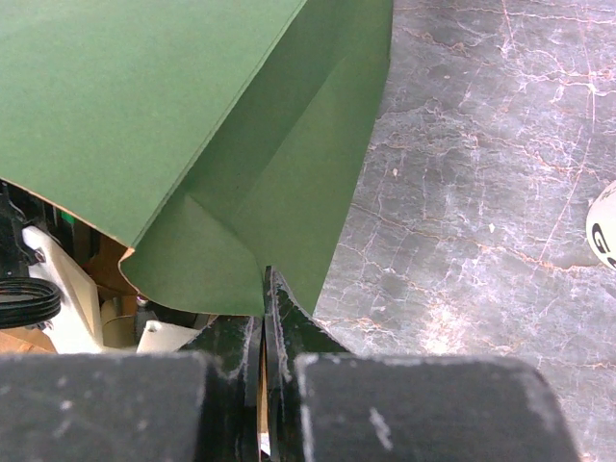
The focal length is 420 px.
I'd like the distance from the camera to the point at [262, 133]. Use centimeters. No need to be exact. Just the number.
14
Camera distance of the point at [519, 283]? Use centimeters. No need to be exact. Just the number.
28
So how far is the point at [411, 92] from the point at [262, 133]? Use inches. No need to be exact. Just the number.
8
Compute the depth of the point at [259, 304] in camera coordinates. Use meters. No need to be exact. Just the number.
0.11
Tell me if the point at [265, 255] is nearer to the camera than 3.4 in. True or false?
False.
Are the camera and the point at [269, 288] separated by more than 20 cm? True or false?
False.
